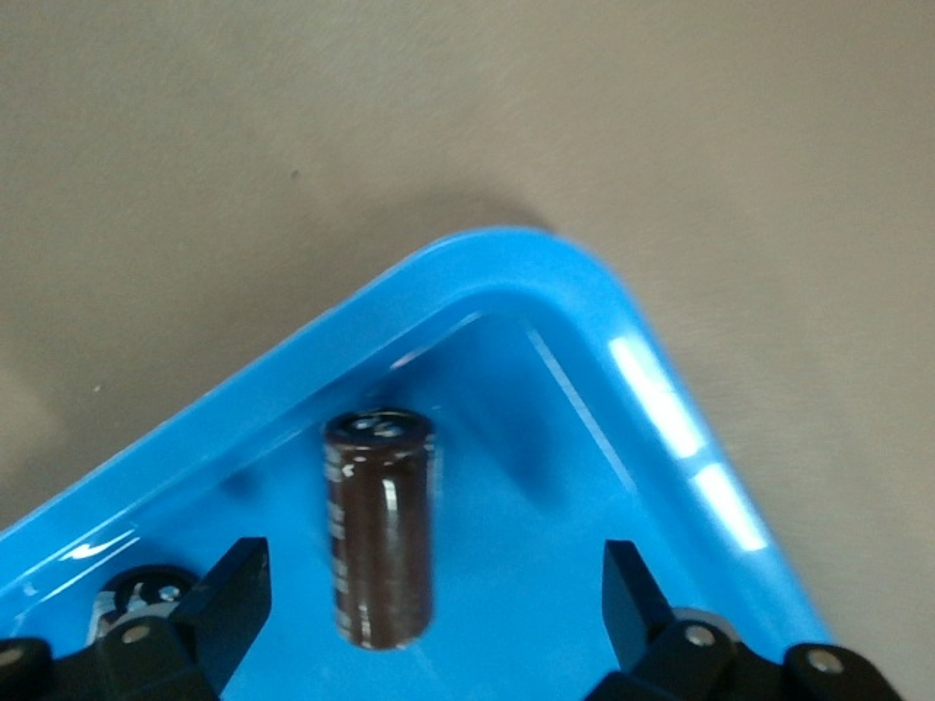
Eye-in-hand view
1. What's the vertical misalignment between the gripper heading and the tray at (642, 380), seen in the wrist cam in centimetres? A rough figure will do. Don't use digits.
Six centimetres up.
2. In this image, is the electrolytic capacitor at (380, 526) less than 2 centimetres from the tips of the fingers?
Nope.
